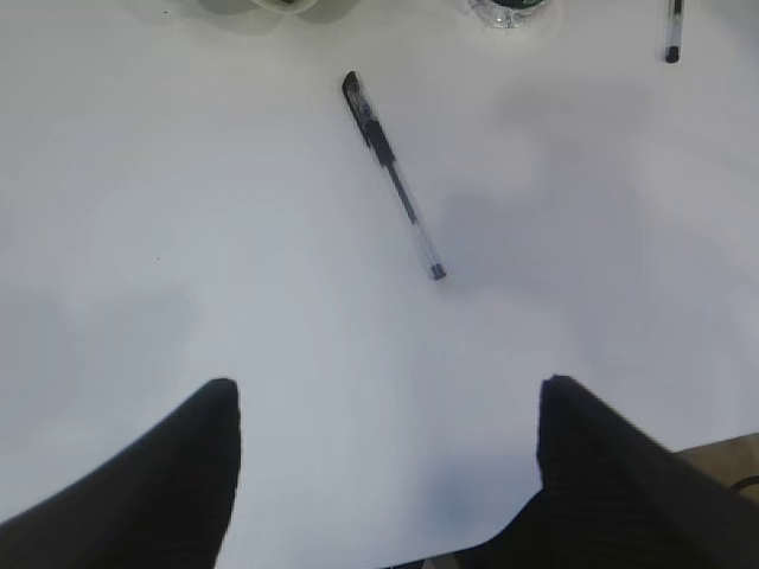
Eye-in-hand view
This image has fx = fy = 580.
| the pen at (370, 127) left/right from fingers | 1.1 centimetres left |
| axial distance tip to the pen at (370, 127) | 28.9 centimetres |
| Wrist image vertical direction from the gripper's centerline for the pen at (370, 127) | up |
